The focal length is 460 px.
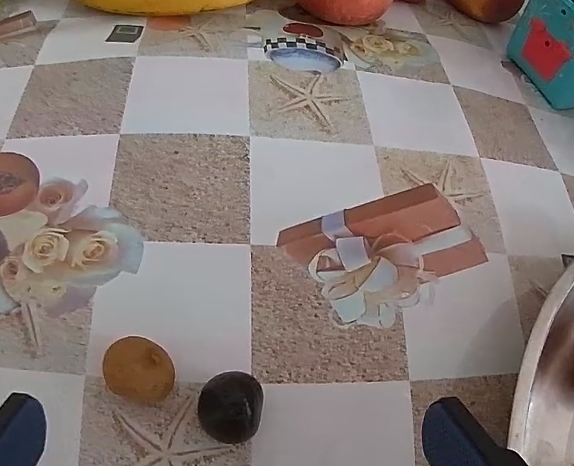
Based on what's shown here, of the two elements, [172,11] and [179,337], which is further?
[172,11]

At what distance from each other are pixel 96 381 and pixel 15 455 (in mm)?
88

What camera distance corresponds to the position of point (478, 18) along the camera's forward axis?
1.128ft

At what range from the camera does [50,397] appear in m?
0.157

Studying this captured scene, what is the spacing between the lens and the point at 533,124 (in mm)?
286

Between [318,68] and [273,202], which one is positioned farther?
[318,68]

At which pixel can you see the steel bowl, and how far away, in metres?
(564,320), 0.197 metres

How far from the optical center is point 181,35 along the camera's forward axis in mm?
272

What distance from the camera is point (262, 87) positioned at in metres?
0.254

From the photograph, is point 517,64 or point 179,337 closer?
point 179,337

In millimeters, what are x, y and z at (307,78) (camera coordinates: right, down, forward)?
(14, -93, 264)

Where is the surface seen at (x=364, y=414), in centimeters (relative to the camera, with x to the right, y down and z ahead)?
(3.3, 7.3, 17.4)

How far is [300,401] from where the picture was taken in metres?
0.174

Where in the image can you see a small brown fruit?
[139, 369]

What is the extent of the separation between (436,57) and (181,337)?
25.9 centimetres

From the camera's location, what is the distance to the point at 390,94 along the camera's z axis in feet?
0.882

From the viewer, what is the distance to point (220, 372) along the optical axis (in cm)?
17.5

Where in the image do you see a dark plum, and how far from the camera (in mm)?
(232,406), 148 mm

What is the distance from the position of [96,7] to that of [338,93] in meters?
0.181

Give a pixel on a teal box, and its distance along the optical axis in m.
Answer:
(572, 38), 0.257 m

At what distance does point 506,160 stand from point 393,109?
77mm
